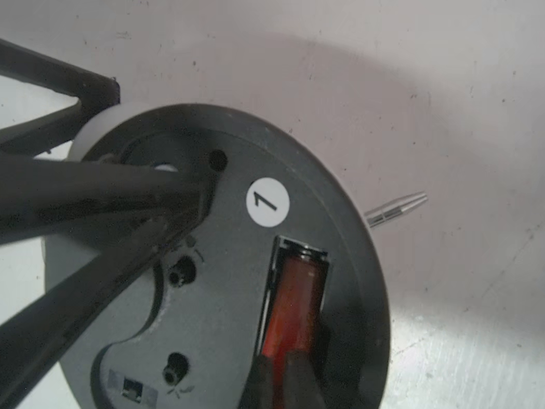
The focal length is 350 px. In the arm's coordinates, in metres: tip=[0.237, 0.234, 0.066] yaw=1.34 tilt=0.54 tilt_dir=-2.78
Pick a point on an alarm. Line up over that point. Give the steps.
Alarm: pixel (219, 280)
Spot straight below the gripper: (299, 300)
Error right in the image ≈ -0.013 m
Error up in the image ≈ 0.021 m
Image right, in the arm's axes = (cos(yaw), sin(yaw)) = (cos(1.34), sin(1.34)) = (0.229, 0.973)
Image up, in the arm's axes = (-sin(yaw), cos(yaw)) = (-0.973, 0.229)
Move = error right × image right + error up × image up = -0.013 × (0.229, 0.973) + 0.021 × (-0.973, 0.229) = (-0.023, -0.008) m
Target = tip + move = (0.237, 0.234) + (-0.023, -0.008) = (0.214, 0.226) m
Length of the move = √((-0.023)² + (-0.008)²) = 0.024 m
Already lined up (within 0.02 m)? 0.024 ≥ 0.02, so no
